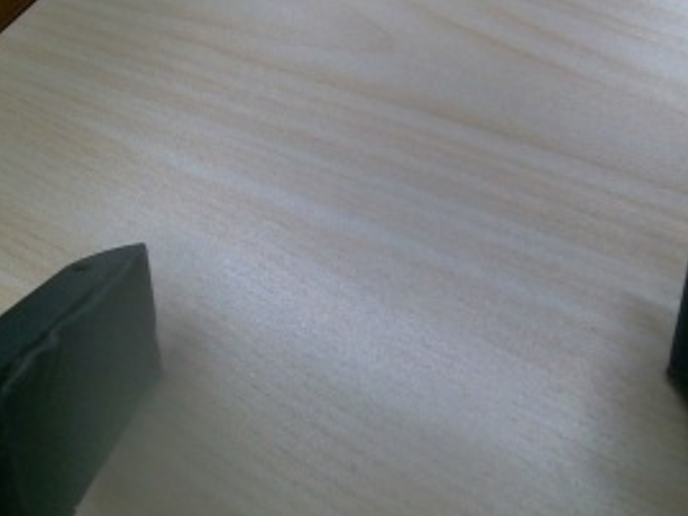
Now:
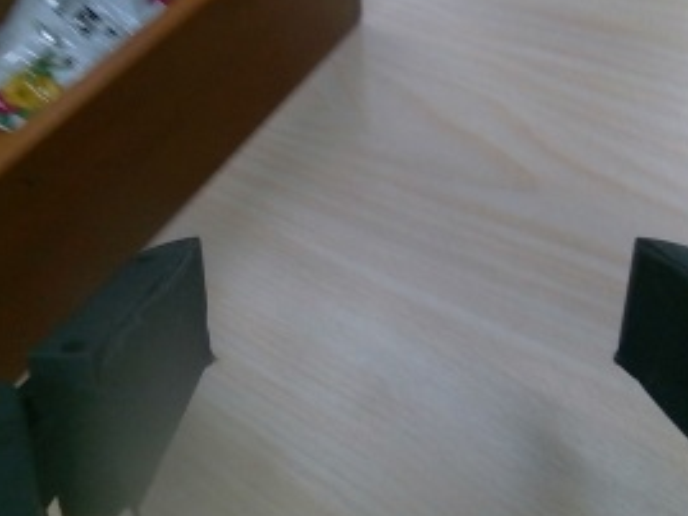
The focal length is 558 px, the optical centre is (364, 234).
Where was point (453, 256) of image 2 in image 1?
[284, 132]
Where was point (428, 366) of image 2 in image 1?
[242, 267]
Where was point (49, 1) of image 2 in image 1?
out of view
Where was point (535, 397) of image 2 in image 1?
[375, 294]
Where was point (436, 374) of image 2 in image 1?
[252, 275]
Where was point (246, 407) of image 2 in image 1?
hidden
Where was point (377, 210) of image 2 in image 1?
[191, 82]
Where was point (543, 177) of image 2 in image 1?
[401, 33]
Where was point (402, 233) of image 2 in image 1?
[221, 108]
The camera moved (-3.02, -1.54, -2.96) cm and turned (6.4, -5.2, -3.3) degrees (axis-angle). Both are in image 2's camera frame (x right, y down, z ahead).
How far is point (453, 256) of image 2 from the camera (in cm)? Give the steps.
Match in image 1: (284, 132)
Lens distortion: small
Corrected for the turn = (284, 132) rotated by (-6.4, 5.2, 3.3) degrees = (340, 193)
Shift in x = 340 - 453 = -113 px
Pixels from centre = 340 - 364 = -24 px
Depth = (focal length * move right - pixels from centre * move ahead) / shift = (558 * (-3.02) - (-24) * (-2.96)) / (-113) = (-1685.16 - 71.04) / (-113) = -1756.2 / (-113) = 15.5 cm
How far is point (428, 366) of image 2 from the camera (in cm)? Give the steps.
Match in image 1: (242, 267)
Lens distortion: small
Corrected for the turn = (242, 267) rotated by (-6.4, 5.2, 3.3) degrees = (290, 324)
Shift in x = 290 - 428 = -138 px
Pixels from centre = 290 - 364 = -74 px
Depth = (focal length * move right - pixels from centre * move ahead) / shift = (558 * (-3.02) - (-74) * (-2.96)) / (-138) = (-1685.16 - 219.04) / (-138) = -1904.2 / (-138) = 13.8 cm
